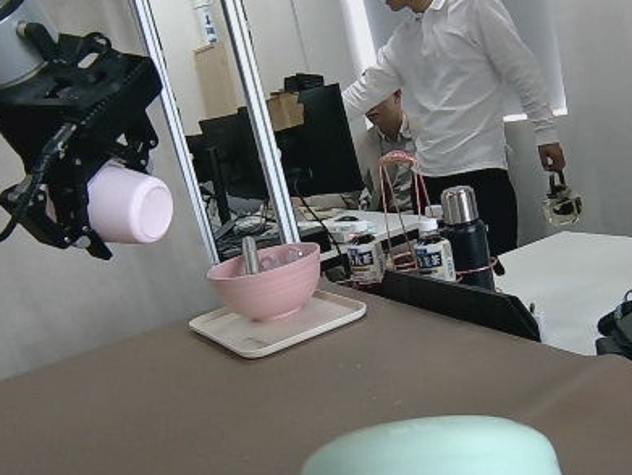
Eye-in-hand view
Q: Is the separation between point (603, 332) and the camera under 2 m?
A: yes
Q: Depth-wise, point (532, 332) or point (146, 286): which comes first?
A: I'd say point (532, 332).
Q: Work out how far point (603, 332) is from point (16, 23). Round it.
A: Somewhere around 0.81 m.
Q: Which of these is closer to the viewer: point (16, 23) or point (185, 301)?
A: Pretty sure it's point (16, 23).
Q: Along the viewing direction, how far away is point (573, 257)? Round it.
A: Roughly 1.57 m.
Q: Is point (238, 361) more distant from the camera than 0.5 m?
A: yes
